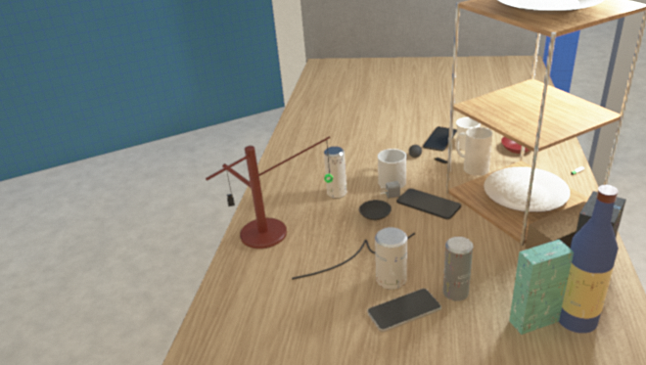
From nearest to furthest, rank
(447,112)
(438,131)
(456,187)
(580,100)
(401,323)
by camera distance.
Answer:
1. (401,323)
2. (580,100)
3. (456,187)
4. (438,131)
5. (447,112)

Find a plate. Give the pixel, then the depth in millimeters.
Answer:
(515, 188), 1489 millimeters

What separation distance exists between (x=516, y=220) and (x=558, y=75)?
123.6cm

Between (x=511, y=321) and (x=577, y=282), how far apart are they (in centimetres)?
15.5

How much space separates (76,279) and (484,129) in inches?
71.69

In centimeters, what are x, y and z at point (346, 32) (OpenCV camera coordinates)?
(9.8, -60.7, 236.5)

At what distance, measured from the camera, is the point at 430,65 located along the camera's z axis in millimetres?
2291

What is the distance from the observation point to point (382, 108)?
1.99 metres

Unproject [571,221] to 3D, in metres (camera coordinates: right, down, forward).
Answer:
(0.548, 0.086, 1.264)

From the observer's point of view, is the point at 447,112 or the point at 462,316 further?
the point at 447,112

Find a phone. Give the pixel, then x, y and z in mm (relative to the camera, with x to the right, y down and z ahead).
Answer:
[429, 204], at (271, 55, 1468)

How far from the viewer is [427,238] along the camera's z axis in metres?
1.36

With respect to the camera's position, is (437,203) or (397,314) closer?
(397,314)

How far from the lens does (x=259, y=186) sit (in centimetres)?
134.0

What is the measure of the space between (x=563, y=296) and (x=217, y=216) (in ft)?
6.43

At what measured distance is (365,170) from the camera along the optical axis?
1646 millimetres

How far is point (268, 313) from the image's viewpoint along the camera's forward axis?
119.1 cm

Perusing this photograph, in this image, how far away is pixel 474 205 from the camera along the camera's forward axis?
1444mm

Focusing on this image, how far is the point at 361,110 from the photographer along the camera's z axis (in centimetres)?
198.7
